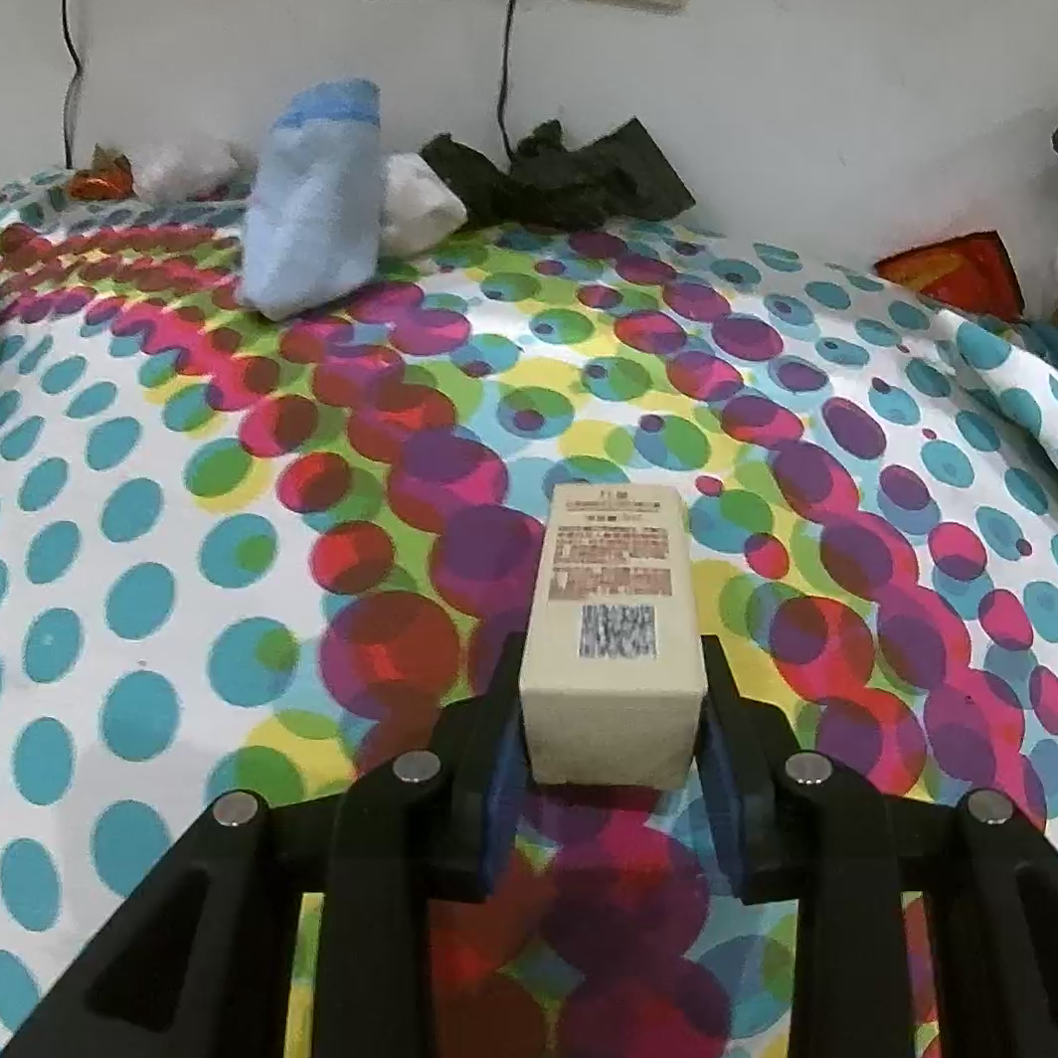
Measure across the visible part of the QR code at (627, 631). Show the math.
Physical size ~ 1.3 cm
Edges: (581, 631), (655, 631)
Size in pixels = 655 - 581 = 74 px
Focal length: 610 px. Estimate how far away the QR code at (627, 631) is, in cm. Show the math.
Depth = focal length * physical size / size in pixels = 610 * 1.3 / 74 = 10.7 cm
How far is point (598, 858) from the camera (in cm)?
10.9
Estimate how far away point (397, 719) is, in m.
0.12
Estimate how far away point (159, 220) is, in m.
0.26
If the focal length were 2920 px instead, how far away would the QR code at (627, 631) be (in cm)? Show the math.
Depth = focal length * physical size / size in pixels = 2920 * 1.3 / 74 = 51.3 cm
